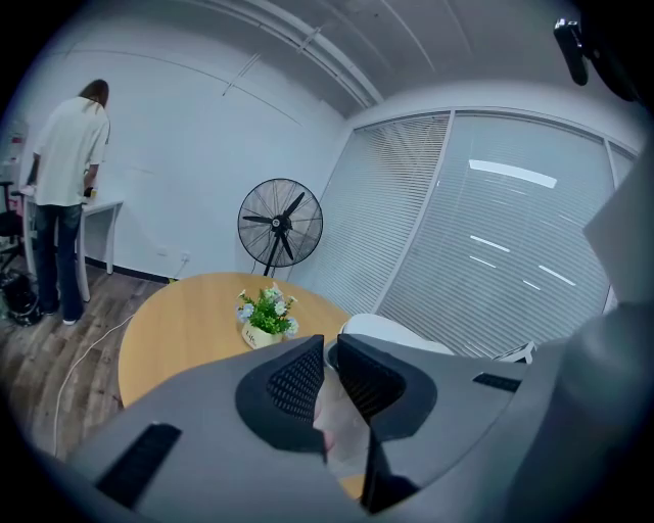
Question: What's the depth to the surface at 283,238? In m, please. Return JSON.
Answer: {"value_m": 1.3}

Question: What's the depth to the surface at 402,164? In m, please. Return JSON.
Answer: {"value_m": 1.0}

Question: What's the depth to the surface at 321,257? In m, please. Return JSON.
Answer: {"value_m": 1.4}

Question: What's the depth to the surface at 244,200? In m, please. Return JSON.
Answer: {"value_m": 1.2}

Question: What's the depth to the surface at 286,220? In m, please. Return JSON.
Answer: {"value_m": 1.3}

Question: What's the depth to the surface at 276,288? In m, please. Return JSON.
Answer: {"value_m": 0.5}

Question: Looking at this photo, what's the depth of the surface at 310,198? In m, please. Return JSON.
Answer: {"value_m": 1.3}

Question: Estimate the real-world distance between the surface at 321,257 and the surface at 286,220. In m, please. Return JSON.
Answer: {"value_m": 0.5}

